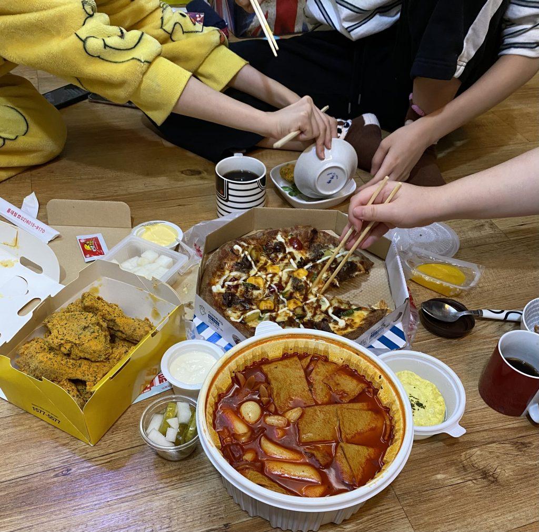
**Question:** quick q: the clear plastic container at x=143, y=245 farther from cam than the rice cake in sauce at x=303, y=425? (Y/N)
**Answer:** Y

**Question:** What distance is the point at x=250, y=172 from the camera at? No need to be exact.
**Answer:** 123 centimetres

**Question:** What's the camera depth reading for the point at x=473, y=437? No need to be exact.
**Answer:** 93 centimetres

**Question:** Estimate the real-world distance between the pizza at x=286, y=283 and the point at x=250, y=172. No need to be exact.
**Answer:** 24 centimetres

